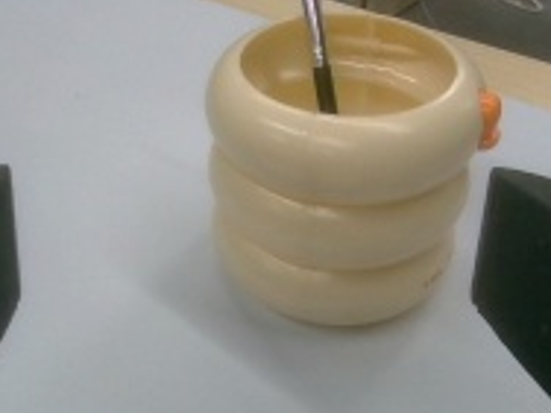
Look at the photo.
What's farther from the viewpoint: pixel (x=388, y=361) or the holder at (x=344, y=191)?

pixel (x=388, y=361)

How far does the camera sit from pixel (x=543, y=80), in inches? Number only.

17.8

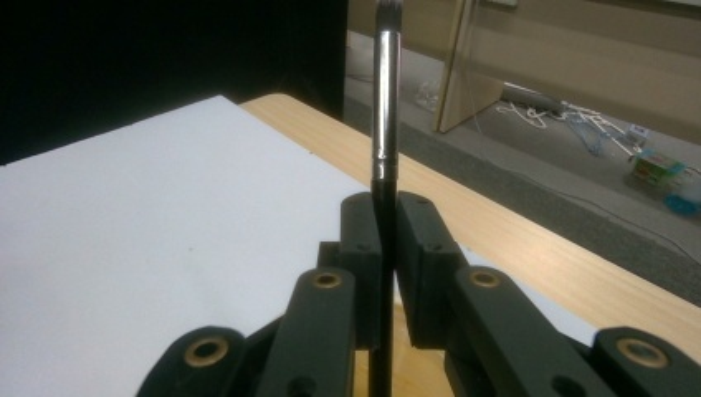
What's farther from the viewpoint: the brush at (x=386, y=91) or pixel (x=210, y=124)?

pixel (x=210, y=124)

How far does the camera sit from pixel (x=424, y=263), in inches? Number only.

3.0

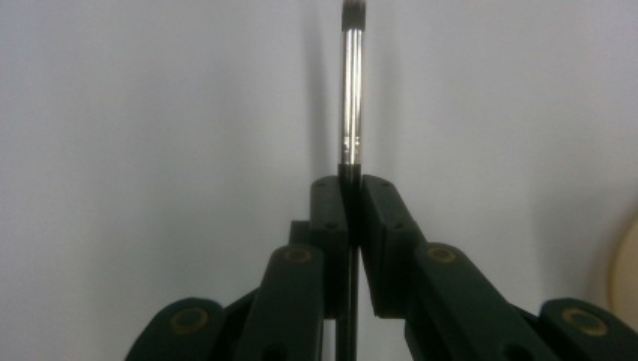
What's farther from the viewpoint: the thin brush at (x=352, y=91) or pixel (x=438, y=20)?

pixel (x=438, y=20)

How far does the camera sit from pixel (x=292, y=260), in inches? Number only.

2.6

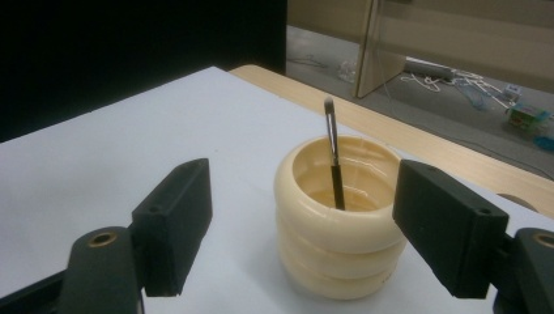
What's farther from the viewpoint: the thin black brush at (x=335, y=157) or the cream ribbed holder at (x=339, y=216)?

thin black brush

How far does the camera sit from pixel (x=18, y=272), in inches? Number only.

9.8

